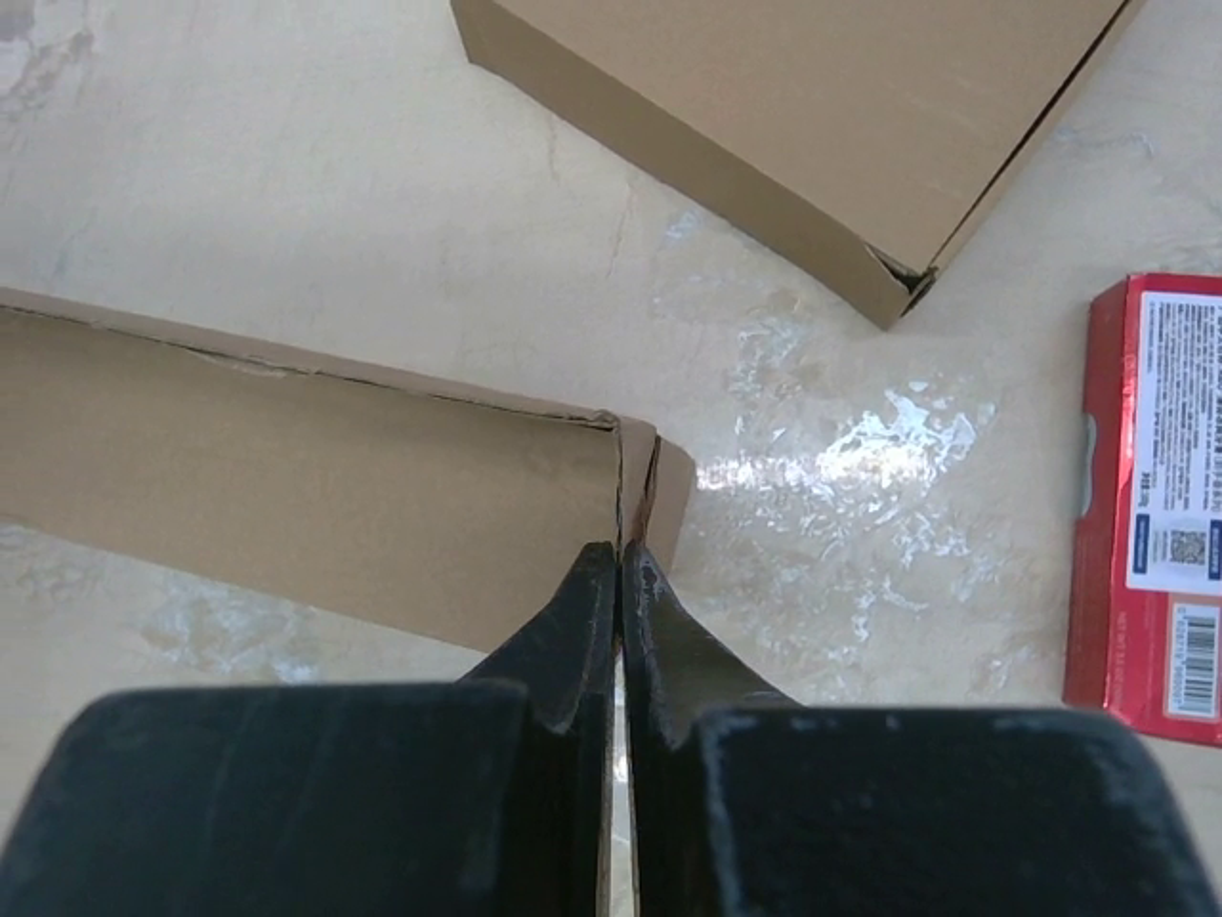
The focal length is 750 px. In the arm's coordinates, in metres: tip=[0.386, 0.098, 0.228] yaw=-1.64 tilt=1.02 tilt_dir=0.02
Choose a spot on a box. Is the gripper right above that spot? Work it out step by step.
Box: at (1148, 562)
Spot straight below the gripper: (684, 570)
Gap right in the picture: about 0.187 m
Gap up in the picture: about 0.003 m
Picture right, in the arm's axes = (cos(yaw), sin(yaw)) = (cos(-1.64), sin(-1.64)) = (-0.069, -0.998)
Picture up, in the arm's axes = (-sin(yaw), cos(yaw)) = (0.998, -0.069)
Move = gap right * picture right + gap up * picture up = 0.187 * (-0.069, -0.998) + 0.003 * (0.998, -0.069) = (-0.010, -0.187) m
Goal = tip + move = (0.386, 0.098) + (-0.010, -0.187) = (0.376, -0.089) m
Length of the move = sqrt((-0.010)^2 + (-0.187)^2) = 0.187 m
Lined up (within 0.02 m)? 0.187 >= 0.02, so no
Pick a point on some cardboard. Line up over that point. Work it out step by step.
Cardboard: at (854, 132)
Spot straight below the gripper: (684, 570)
Gap right in the picture: about 0.074 m
Gap up in the picture: about 0.176 m
Picture right, in the arm's axes = (cos(yaw), sin(yaw)) = (cos(-1.64), sin(-1.64)) = (-0.069, -0.998)
Picture up, in the arm's axes = (-sin(yaw), cos(yaw)) = (0.998, -0.069)
Move = gap right * picture right + gap up * picture up = 0.074 * (-0.069, -0.998) + 0.176 * (0.998, -0.069) = (0.171, -0.086) m
Goal = tip + move = (0.386, 0.098) + (0.171, -0.086) = (0.557, 0.012) m
Length of the move = sqrt(0.171^2 + (-0.086)^2) = 0.191 m
Lined up already (within 0.02 m)? 0.191 >= 0.02, so no
